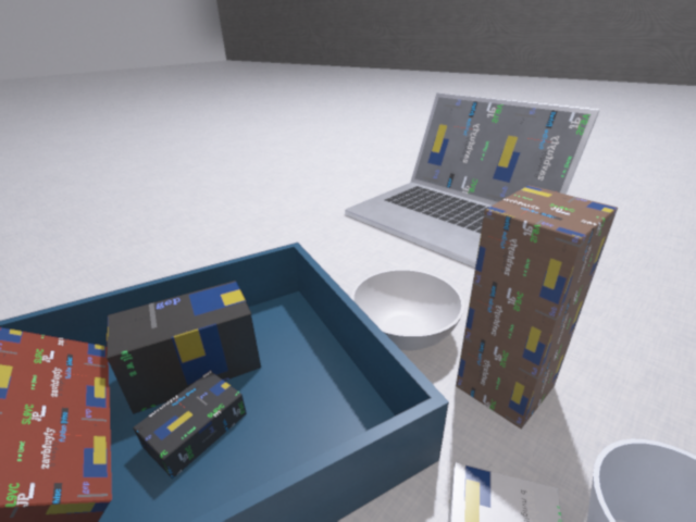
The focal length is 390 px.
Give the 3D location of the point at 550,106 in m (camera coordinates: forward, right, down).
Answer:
(0.695, 0.359, -0.275)

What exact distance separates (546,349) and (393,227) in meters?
0.41

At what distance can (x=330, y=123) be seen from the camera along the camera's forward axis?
1.51 meters

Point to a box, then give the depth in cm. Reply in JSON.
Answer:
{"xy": [190, 423], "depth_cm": 33.6}

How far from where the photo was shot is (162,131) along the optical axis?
1468mm

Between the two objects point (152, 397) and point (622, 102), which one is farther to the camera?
point (622, 102)

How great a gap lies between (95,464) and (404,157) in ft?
3.26

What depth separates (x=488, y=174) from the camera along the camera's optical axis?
772mm

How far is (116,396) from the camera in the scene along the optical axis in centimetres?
40.0

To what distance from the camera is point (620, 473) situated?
27.3 cm

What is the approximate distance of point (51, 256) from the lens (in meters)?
0.66

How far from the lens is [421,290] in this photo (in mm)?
506

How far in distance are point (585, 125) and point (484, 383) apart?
523 mm

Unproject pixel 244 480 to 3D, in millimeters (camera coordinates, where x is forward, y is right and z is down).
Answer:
(323, -85, 180)

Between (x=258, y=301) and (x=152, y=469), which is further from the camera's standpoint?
(x=258, y=301)

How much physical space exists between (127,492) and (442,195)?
0.70 metres

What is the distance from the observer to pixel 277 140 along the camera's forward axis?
1.30 metres

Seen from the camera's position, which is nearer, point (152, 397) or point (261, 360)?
point (152, 397)

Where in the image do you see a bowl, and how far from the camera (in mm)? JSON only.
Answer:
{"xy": [410, 306], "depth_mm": 507}
